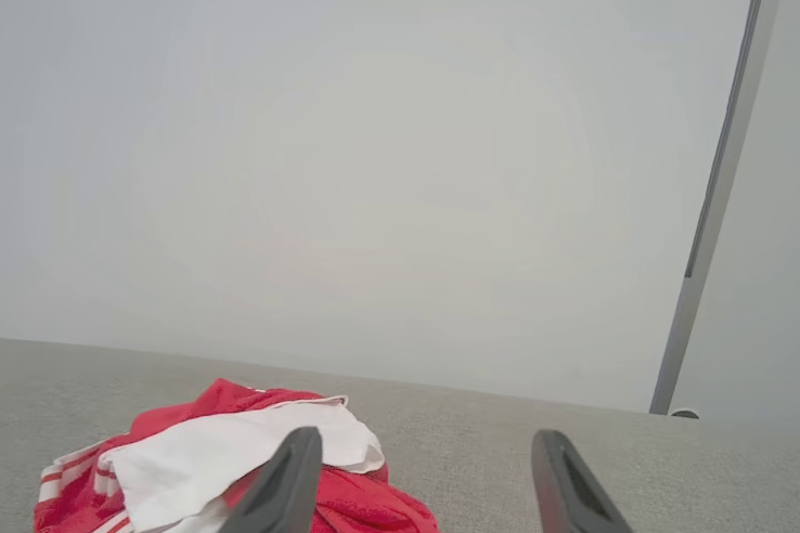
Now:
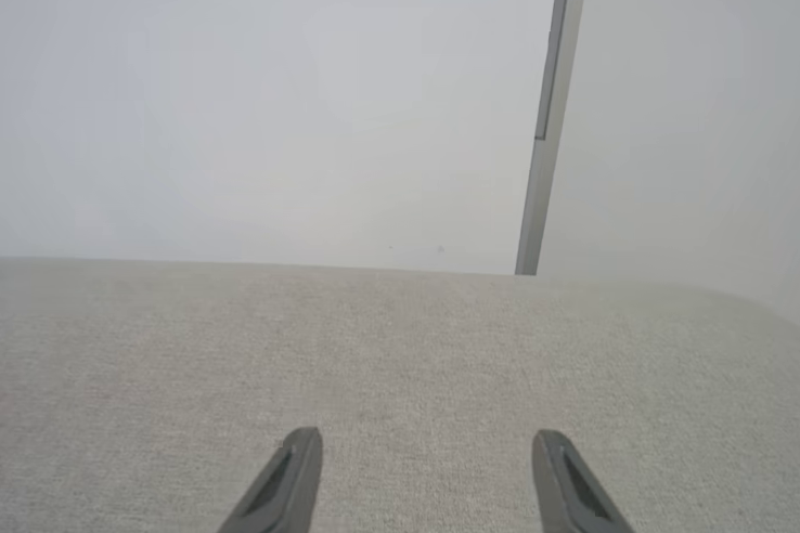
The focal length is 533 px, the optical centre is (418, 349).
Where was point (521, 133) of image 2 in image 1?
[670, 270]
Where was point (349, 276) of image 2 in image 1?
[501, 409]
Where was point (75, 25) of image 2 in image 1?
[271, 160]
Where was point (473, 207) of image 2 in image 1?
[613, 336]
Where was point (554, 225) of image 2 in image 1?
[696, 359]
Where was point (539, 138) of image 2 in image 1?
[687, 275]
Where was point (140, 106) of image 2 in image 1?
[314, 228]
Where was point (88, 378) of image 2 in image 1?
hidden
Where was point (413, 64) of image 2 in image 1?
[567, 204]
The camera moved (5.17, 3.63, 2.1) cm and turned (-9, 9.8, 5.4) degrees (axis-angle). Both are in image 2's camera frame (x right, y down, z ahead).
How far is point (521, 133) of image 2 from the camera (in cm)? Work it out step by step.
In image 1: (670, 270)
Lens distortion: small
Corrected for the turn = (670, 270) rotated by (9, -9.8, -5.4) degrees = (561, 170)
Parallax in x = 561 - 521 = 40 px
Pixels from centre = 561 - 418 = 143 px
Depth = (focal length * move right - pixels from centre * move ahead) / parallax = (533 * 5.17 - 143 * 2.1) / 40 = (2755.61 - 300.3) / 40 = 2455.31 / 40 = 61.4 cm
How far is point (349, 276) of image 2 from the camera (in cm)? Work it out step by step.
In image 1: (501, 409)
Lens distortion: small
Corrected for the turn = (501, 409) rotated by (9, -9.8, -5.4) degrees = (410, 321)
Parallax in x = 410 - 349 = 61 px
Pixels from centre = 410 - 418 = -8 px
Depth = (focal length * move right - pixels from centre * move ahead) / parallax = (533 * 5.17 - (-8) * 2.1) / 61 = (2755.61 - (-16.8)) / 61 = 2772.41 / 61 = 45.4 cm
